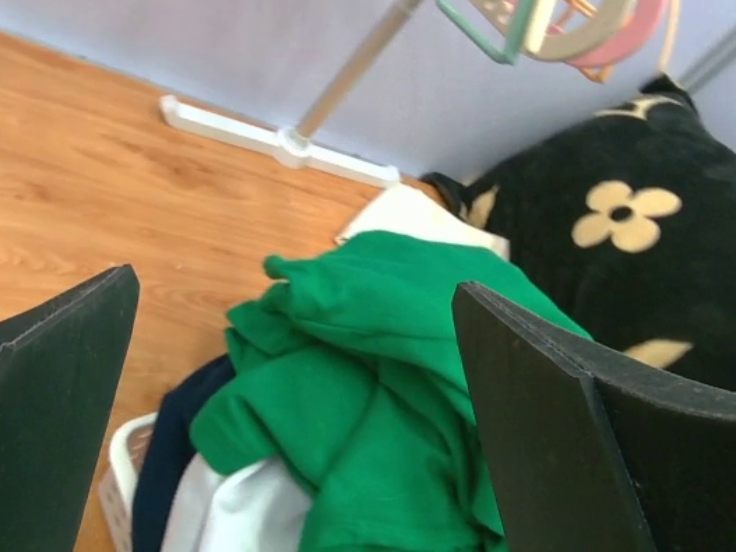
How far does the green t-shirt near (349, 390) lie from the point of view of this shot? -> Close to 27.6 cm.
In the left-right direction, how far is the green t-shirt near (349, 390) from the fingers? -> Estimate: 2.7 cm to the right.
